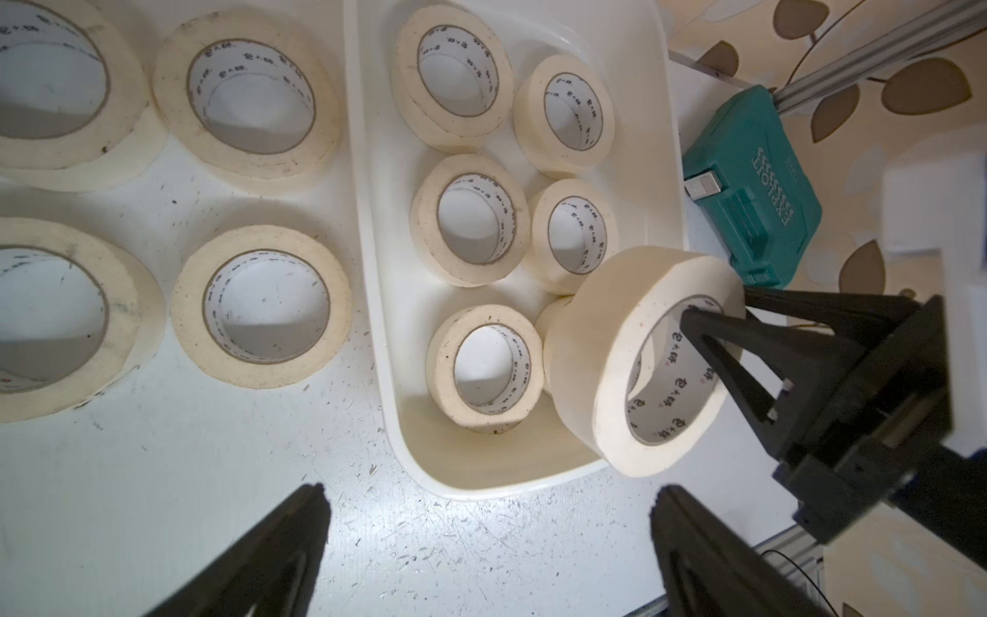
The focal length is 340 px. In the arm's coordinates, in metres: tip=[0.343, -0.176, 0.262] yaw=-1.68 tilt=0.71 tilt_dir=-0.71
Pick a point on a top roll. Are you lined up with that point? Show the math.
Top roll: at (447, 33)
Spot straight below the gripper: (391, 408)
Error right in the image ≈ 0.049 m
Error up in the image ≈ 0.313 m
Image right, in the arm's axes = (cos(yaw), sin(yaw)) = (cos(-1.68), sin(-1.68)) = (-0.109, -0.994)
Image up, in the arm's axes = (-sin(yaw), cos(yaw)) = (0.994, -0.109)
Move = error right × image right + error up × image up = 0.049 × (-0.109, -0.994) + 0.313 × (0.994, -0.109) = (0.306, -0.083) m
New position = tip + move = (0.343, -0.176) + (0.306, -0.083) = (0.649, -0.259) m
Length of the move = √(0.306² + (-0.083)²) = 0.317 m
Lined up (within 0.02 m)? 0.317 ≥ 0.02, so no
